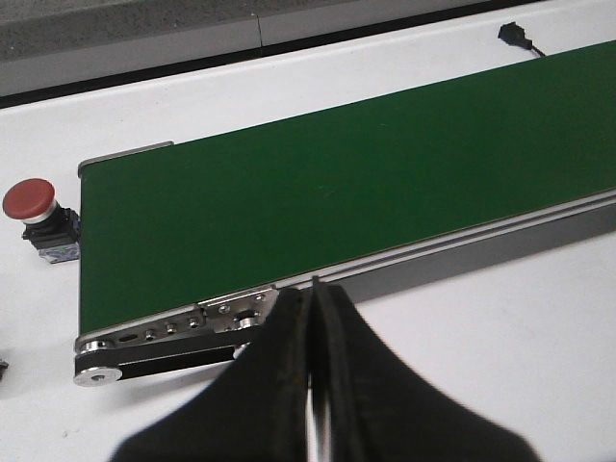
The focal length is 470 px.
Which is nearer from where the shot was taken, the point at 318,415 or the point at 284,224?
the point at 318,415

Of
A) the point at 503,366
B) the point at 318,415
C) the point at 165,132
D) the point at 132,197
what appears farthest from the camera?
the point at 165,132

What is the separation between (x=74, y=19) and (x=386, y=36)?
34.5 cm

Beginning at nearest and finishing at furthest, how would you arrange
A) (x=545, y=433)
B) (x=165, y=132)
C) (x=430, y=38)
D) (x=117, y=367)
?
(x=117, y=367)
(x=545, y=433)
(x=165, y=132)
(x=430, y=38)

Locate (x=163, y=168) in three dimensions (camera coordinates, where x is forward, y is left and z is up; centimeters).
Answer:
(38.4, 11.8, 3.3)

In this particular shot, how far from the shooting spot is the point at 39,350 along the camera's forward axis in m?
0.37

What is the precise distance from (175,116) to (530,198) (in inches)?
14.24

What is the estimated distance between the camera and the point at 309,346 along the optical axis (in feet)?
0.35

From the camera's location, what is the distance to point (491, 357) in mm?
347

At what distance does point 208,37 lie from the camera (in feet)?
1.76

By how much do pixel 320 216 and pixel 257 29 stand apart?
0.30 meters

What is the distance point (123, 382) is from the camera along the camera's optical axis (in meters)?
0.35

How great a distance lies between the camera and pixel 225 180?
373 millimetres

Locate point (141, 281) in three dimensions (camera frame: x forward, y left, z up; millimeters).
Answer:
(324, 114, -49)

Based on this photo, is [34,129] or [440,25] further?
[440,25]

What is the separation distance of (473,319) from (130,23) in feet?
1.44

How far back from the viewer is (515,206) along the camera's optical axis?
341mm

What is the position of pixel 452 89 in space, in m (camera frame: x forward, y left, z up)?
(0.416, -0.126, 0.105)

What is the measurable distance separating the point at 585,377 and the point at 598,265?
9.7 centimetres

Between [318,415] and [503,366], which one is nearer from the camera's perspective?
[318,415]

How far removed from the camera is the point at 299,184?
366 mm

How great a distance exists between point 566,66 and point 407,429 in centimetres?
44.8

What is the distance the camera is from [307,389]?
0.09 m
